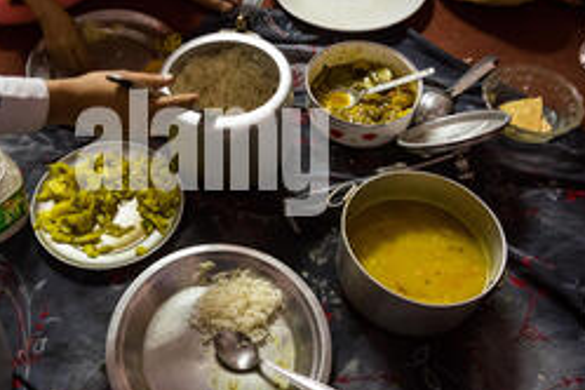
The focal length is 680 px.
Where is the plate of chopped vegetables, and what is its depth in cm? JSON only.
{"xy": [106, 205], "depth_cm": 90.1}
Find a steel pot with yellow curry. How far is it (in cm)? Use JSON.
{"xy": [419, 252], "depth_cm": 80.1}
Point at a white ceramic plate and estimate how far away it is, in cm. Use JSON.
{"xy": [344, 3], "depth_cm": 114.4}
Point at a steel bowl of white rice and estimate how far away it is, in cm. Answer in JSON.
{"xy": [191, 367], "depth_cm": 78.0}
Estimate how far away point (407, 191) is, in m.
0.83
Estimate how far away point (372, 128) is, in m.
0.91
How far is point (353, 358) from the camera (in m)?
0.81
